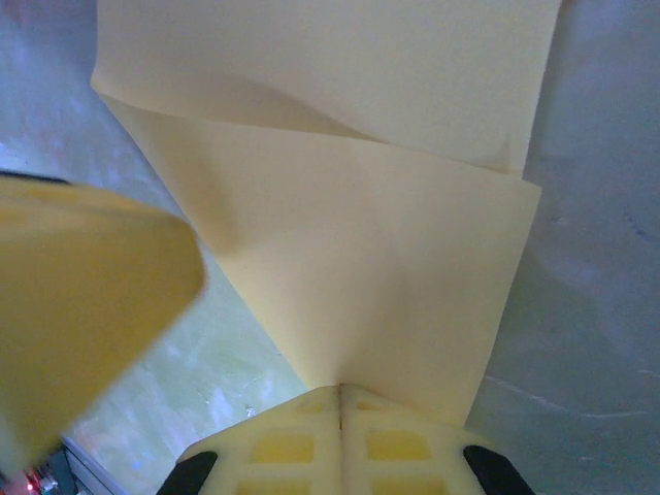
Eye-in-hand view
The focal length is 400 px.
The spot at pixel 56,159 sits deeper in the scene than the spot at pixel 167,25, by 5.5 cm.
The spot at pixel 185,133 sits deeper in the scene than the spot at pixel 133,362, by 3.2 cm.
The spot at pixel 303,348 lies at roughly 9.7 cm from the camera.
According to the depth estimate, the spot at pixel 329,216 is 7.8 cm from the camera.
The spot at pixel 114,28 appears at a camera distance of 10.1 cm.
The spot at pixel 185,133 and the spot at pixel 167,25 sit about 2.4 cm from each other.
